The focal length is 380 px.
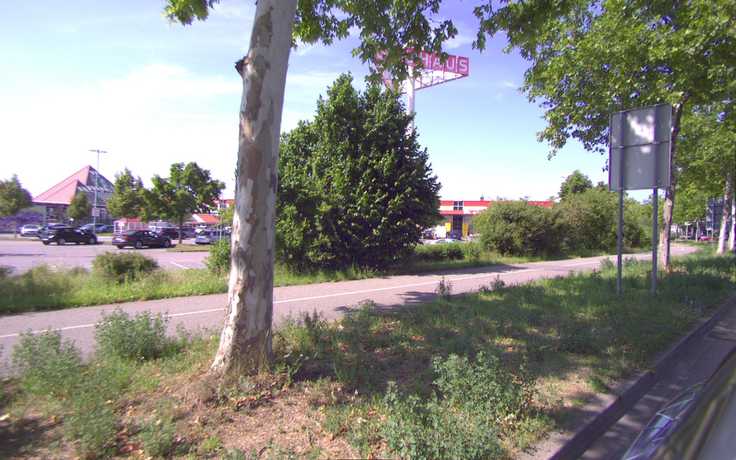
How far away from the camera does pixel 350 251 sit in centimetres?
1341

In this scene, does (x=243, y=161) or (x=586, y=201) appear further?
(x=586, y=201)

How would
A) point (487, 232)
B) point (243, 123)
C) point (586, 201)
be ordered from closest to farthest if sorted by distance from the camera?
point (243, 123) < point (487, 232) < point (586, 201)

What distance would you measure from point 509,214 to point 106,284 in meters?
17.7

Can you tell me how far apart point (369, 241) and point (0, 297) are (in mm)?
9080

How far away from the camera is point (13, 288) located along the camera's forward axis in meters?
7.02

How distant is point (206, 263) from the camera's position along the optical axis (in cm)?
989

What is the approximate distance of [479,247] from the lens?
1913 centimetres

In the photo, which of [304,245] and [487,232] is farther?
[487,232]

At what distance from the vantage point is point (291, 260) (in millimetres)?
11447

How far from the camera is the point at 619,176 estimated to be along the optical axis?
8.56 metres

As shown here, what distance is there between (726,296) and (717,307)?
1.63 meters

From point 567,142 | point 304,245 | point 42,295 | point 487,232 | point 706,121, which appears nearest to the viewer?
point 42,295

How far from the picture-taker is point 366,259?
12.9m

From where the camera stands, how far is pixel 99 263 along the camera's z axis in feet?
29.0

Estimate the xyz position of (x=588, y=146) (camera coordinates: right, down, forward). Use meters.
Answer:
(8.87, -3.00, 14.99)

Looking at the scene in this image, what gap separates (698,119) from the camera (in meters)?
20.7

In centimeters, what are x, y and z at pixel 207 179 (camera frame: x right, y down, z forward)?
(-1346, -380, 3295)

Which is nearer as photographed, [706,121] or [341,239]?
[341,239]

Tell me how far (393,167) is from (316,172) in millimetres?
2660

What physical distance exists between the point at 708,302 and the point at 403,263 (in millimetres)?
8354

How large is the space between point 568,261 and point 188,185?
28475 millimetres

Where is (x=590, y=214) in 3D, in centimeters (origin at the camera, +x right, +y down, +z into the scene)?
(1614, -73, 2702)
